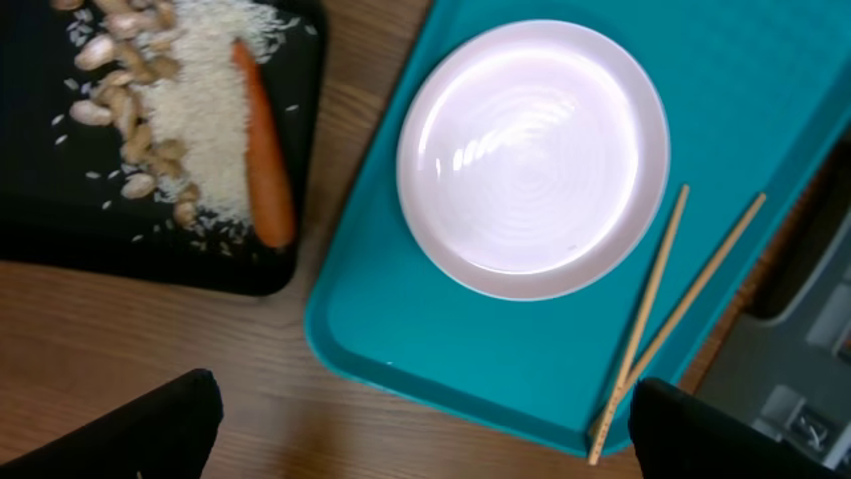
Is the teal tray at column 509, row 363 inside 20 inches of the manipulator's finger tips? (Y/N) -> Y
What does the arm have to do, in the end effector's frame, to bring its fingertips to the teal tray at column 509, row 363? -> 2.7 inches right, 6.8 inches down, 7.9 inches forward
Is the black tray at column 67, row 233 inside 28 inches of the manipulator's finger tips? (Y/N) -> Y
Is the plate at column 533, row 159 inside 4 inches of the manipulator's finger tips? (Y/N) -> N
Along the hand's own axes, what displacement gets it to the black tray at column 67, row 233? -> 9.4 inches left, 1.9 inches down, 7.4 inches forward
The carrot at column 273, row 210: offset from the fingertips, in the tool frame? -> 3.8 inches left, 1.2 inches down, 7.2 inches forward
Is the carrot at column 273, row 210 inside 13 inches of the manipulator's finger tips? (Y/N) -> Y
